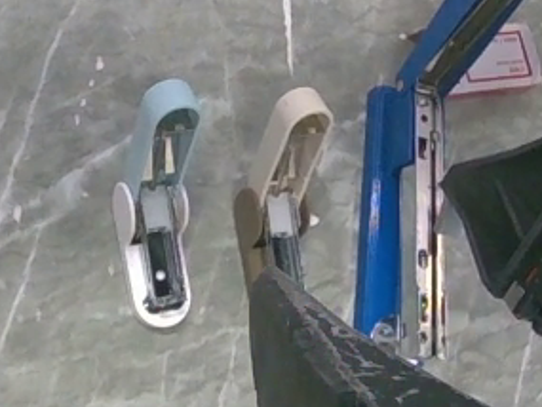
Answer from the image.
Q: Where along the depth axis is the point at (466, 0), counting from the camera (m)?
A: The camera is 0.391 metres from the point at (466, 0).
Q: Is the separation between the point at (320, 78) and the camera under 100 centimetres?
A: Yes.
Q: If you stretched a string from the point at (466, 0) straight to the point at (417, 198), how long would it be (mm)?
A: About 95 millimetres, straight-line.
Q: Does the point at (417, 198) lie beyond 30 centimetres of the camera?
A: Yes.
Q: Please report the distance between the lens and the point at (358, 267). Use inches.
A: 16.6 inches or so.
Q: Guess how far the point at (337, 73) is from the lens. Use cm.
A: Estimated at 44.0 centimetres.
